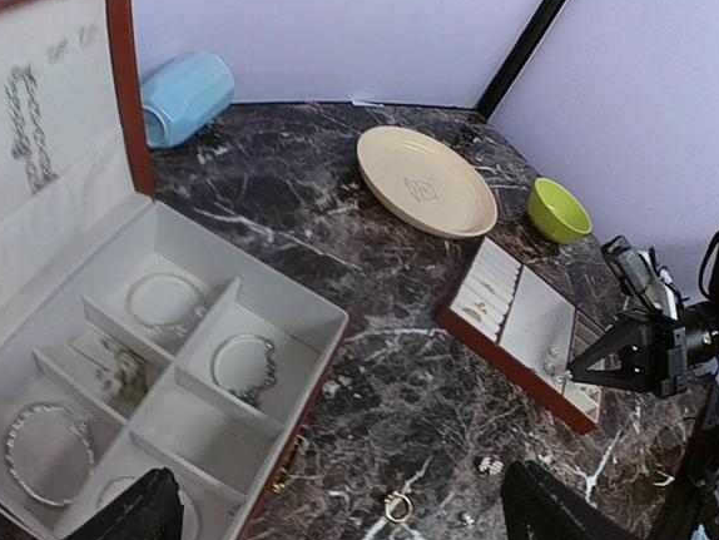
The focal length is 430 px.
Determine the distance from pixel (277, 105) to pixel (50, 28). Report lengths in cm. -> About 39.9 centimetres, straight-line.
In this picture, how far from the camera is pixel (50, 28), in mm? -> Depth: 163 millimetres.
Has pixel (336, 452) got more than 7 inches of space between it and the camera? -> yes
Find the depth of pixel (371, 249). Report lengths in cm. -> It's about 43.9 centimetres away.
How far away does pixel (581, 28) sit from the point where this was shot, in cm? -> The depth is 67.7 centimetres.
